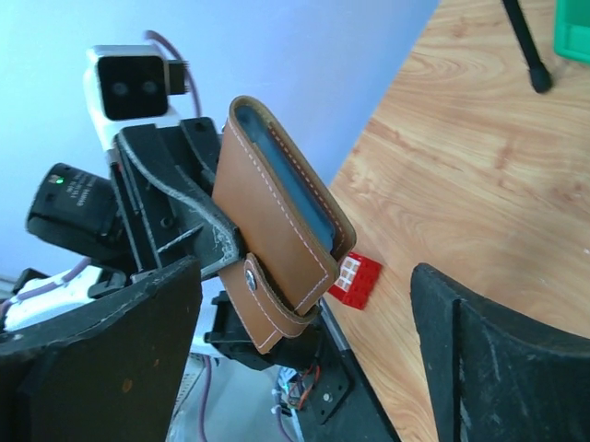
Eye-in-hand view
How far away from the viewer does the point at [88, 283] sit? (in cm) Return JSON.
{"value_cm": 39.3}
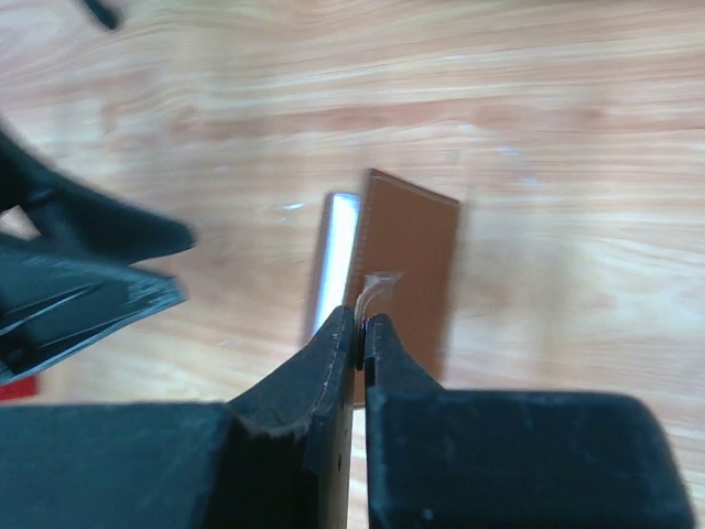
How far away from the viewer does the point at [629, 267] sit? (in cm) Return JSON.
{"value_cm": 20.8}
